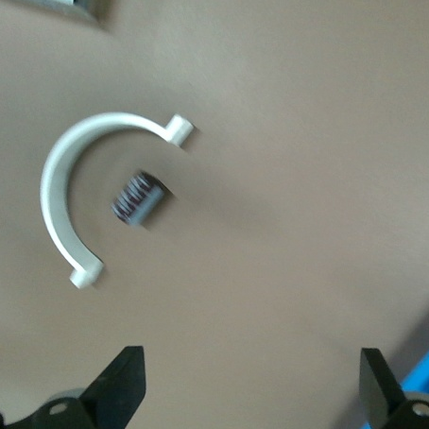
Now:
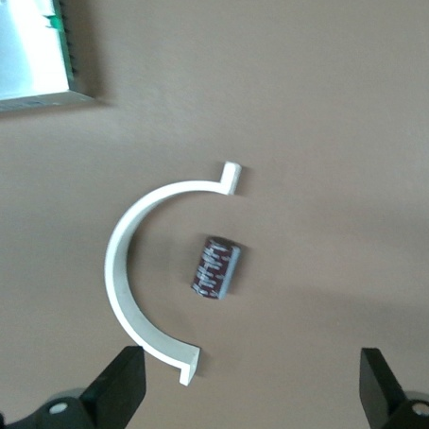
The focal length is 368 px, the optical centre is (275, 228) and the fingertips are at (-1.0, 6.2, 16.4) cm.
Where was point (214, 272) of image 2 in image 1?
[133, 201]
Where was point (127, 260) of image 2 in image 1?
[72, 165]
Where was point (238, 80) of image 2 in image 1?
[217, 53]
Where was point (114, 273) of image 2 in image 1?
[54, 169]
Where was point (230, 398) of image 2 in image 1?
[110, 314]
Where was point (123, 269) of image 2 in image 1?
[65, 170]
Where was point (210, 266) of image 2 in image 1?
[131, 195]
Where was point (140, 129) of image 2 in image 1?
[123, 60]
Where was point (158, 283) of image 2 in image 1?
[88, 193]
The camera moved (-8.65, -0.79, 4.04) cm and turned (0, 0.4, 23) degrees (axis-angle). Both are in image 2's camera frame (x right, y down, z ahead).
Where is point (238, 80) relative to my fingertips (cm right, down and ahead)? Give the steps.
Match in image 1: (217, 53)
Lens distortion: small
With the camera's turn undone = (217, 53) rotated by (0, -0.4, -23) degrees = (151, 90)
Disparity in x = 151 - 238 = -87 px
Pixels from centre = 151 - 275 = -124 px
Depth = (focal length · move right - pixels from centre · move ahead) / disparity = (368 · (-8.65) - (-124) · 4.04) / (-87) = (-3183.2 - (-500.96)) / (-87) = -2682.24 / (-87) = 30.8 cm
Right of the camera = (x - centre x) · depth / focal length = (238 - 275) · 30.8 / 368 = -3.1 cm
Down from the camera = (y - centre y) · depth / focal length = (80 - 228) · 30.8 / 368 = -12.4 cm
From the fingertips = (right, down, depth) - fingertips = (-3.1, -12.4, 30.8) - (-1.0, 6.2, 16.4) = (-2.1, -18.6, 14.4) cm
Is that point where the fingertips would close? no
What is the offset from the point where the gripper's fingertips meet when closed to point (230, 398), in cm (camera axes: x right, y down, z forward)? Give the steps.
Match in image 1: (110, 314)
Lens distortion: small
With the camera's turn undone = (110, 314) rotated by (0, -0.4, -23) degrees = (154, 373)
Disparity in x = 154 - 230 = -76 px
Pixels from centre = 154 - 275 = -121 px
Depth = (focal length · move right - pixels from centre · move ahead) / disparity = (368 · (-8.65) - (-121) · 4.04) / (-76) = (-3183.2 - (-488.84)) / (-76) = -2694.36 / (-76) = 35.5 cm
Right of the camera = (x - centre x) · depth / focal length = (230 - 275) · 35.5 / 368 = -4.3 cm
Down from the camera = (y - centre y) · depth / focal length = (398 - 228) · 35.5 / 368 = 16.4 cm
From the fingertips = (right, down, depth) - fingertips = (-4.3, 16.4, 35.5) - (-1.0, 6.2, 16.4) = (-3.3, 10.2, 19.1) cm
Is that point where the fingertips would close? no
